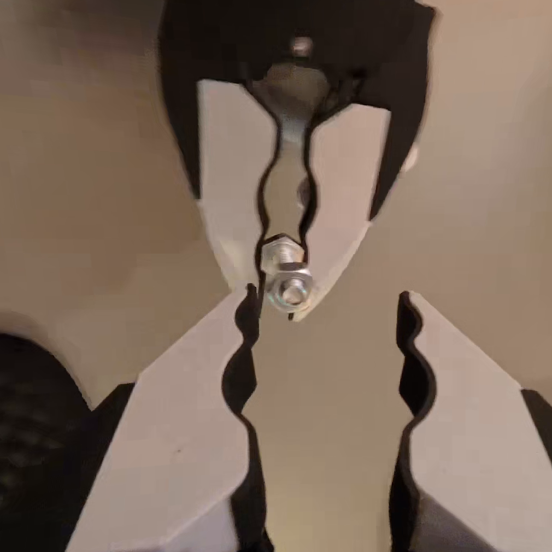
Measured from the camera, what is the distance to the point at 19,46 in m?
0.29

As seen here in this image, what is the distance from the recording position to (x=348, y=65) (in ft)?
0.52

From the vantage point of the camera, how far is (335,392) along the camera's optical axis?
32.3 centimetres

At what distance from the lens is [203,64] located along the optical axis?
0.536ft

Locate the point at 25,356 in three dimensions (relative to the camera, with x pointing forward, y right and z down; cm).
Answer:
(28.5, -15.1, 5.2)

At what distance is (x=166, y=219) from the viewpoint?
0.30m

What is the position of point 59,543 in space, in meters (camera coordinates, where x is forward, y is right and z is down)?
(0.062, -0.031, 0.039)

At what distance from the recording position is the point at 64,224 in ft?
0.98

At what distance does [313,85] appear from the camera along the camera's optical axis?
18.2cm

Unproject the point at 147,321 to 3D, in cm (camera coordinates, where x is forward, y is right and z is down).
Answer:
(30.6, -8.4, 3.4)

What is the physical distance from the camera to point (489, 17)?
315 millimetres

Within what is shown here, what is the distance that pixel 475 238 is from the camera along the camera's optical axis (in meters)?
0.33
